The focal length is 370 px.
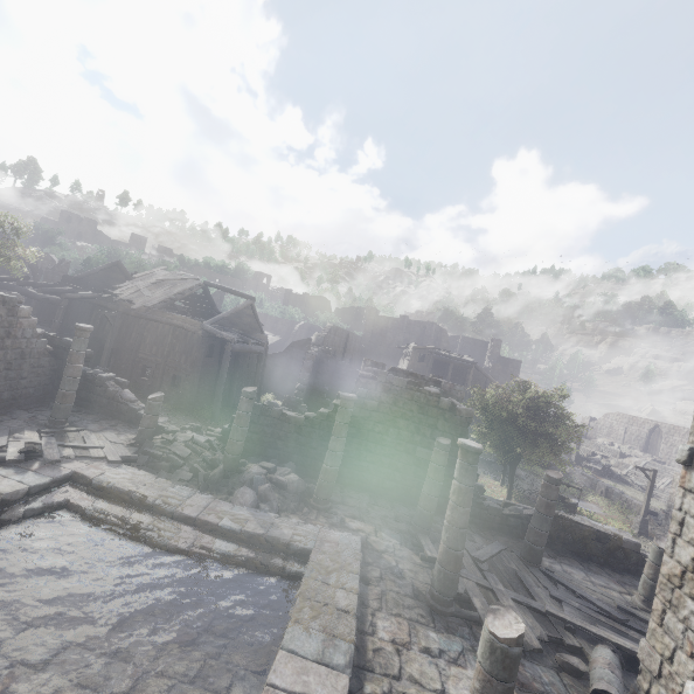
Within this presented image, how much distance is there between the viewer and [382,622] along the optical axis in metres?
8.12

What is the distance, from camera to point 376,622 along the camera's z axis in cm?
807

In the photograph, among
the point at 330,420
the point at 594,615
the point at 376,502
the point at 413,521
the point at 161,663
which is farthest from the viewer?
the point at 330,420

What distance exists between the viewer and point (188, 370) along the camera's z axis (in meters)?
23.9

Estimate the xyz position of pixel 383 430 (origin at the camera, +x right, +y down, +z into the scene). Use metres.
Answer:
(1.47, 3.44, 15.35)

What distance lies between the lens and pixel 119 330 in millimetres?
25711

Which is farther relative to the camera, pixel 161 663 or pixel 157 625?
pixel 157 625

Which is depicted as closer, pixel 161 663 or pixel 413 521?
pixel 161 663

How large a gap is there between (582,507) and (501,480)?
7058 mm

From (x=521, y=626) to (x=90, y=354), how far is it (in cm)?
1915

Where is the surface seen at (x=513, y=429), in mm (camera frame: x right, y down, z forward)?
(11206, 5612, 25616)

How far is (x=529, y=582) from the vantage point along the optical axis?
432 inches

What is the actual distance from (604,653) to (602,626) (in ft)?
4.54

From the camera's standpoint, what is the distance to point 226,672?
20.8 feet

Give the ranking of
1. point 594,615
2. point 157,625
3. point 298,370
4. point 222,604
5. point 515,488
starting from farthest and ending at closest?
point 298,370
point 515,488
point 594,615
point 222,604
point 157,625

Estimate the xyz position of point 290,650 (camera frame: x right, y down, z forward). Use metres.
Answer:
(-0.96, 5.11, 6.37)

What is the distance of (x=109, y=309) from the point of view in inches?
1028

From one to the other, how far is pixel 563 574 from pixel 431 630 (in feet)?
23.0

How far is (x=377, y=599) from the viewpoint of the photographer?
8791 mm

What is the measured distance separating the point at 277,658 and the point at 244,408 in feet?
25.6

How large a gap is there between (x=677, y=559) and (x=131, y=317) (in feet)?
94.0

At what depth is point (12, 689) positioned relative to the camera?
5.24 m
